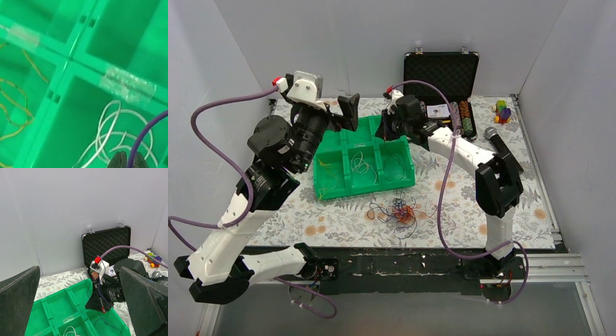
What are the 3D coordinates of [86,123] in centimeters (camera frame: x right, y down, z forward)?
(0.2, 3.9, 31.6)

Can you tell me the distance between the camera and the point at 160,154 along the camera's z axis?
0.973 feet

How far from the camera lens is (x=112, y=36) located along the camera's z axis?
0.300 meters

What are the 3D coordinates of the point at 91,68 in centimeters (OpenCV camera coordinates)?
(0.7, -1.3, 27.2)

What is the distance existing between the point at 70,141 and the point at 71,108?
0.123 ft

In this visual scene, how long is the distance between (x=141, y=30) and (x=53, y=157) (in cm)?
15.2

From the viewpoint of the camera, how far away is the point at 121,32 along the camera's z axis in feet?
1.007

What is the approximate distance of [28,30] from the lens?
31.8 centimetres

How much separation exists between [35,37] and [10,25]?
0.114 feet

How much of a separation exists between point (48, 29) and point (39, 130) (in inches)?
6.39

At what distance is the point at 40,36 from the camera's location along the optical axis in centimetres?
30.8

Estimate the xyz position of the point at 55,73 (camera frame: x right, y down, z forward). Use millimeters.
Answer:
(-24, -8, 289)

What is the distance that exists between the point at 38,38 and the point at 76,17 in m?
0.097

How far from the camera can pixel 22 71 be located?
0.398 m

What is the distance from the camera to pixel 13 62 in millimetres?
383

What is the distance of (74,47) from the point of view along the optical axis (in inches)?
11.20

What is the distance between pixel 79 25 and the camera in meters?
0.287
